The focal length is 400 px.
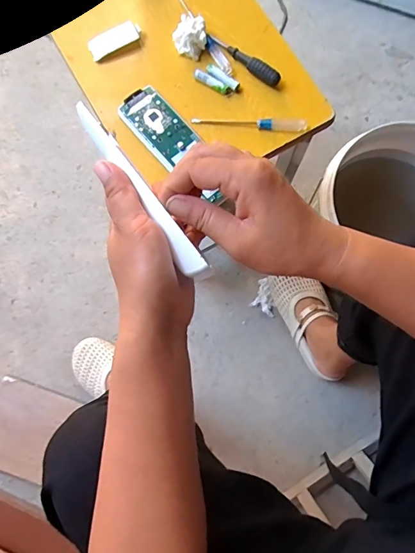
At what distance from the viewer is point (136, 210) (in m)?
0.276

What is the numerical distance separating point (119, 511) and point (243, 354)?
22.28 inches

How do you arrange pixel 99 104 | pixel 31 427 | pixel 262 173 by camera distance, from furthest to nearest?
pixel 31 427, pixel 99 104, pixel 262 173

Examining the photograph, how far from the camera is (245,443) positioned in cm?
77.7

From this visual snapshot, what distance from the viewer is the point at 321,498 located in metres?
0.758

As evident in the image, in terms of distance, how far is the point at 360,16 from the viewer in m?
0.958

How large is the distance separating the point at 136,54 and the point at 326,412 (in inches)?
27.65

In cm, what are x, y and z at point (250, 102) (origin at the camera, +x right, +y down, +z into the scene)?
(4.8, -19.5, 44.7)

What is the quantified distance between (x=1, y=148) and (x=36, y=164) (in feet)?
0.292

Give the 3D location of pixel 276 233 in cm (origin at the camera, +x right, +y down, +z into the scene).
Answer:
(4.6, -2.9, 26.4)

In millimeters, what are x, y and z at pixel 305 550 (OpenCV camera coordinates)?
(99, 276, 402)

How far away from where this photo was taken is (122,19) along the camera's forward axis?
18.53 inches

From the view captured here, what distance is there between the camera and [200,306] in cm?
85.8

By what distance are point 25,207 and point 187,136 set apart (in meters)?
0.596

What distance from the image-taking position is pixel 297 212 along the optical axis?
26.8 cm

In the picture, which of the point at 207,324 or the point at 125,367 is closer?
the point at 125,367

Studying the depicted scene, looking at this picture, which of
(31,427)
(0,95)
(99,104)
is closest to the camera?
(99,104)

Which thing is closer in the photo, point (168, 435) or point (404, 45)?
point (168, 435)

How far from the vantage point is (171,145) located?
428 mm

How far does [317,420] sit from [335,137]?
61.6 cm

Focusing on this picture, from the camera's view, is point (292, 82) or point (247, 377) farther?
point (247, 377)

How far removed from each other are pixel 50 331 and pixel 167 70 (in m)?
0.591

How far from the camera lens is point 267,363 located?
2.645ft
